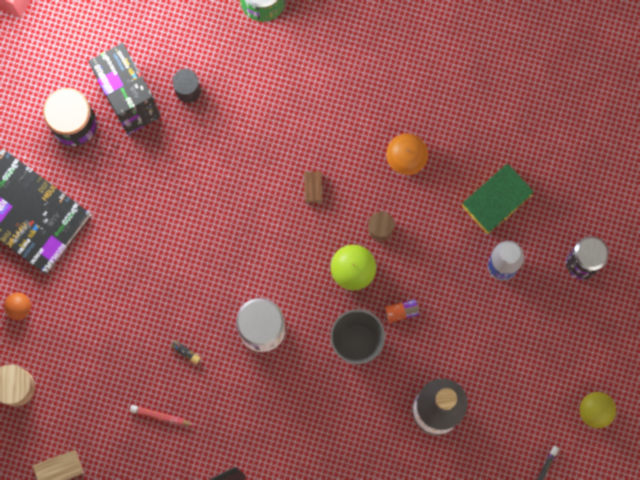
Q1. Need depth of the sponge at [497, 198] from the camera. Use metres.
A1. 3.51 m.

Q2. Need depth of the bottle at [505, 260] from the camera. Use metres.
A2. 3.37 m.

Q3. Need depth of the battery at [185, 352] from the camera. Use metres.
A3. 3.49 m.

Q4. Need depth of the can at [587, 257] from the camera. Use metres.
A4. 3.39 m.

Q5. Need depth of the spot at pixel [601, 291] from the camera. Use metres.
A5. 3.52 m.

